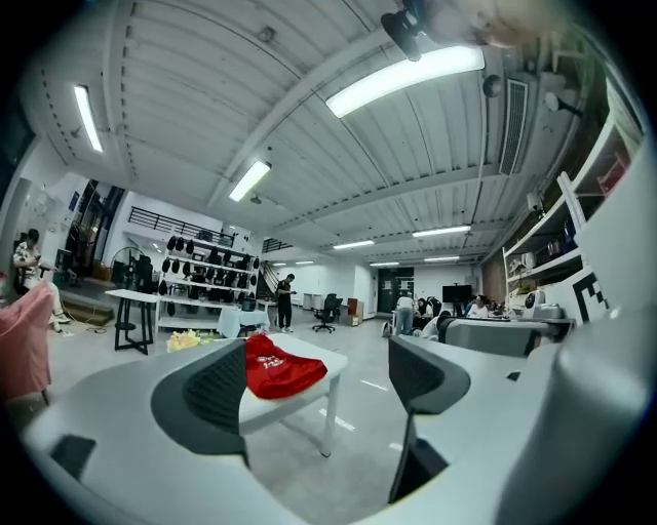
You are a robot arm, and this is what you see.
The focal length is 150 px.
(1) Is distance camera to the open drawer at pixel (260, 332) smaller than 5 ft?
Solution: not visible
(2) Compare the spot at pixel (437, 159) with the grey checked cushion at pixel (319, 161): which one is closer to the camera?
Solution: grey checked cushion not visible
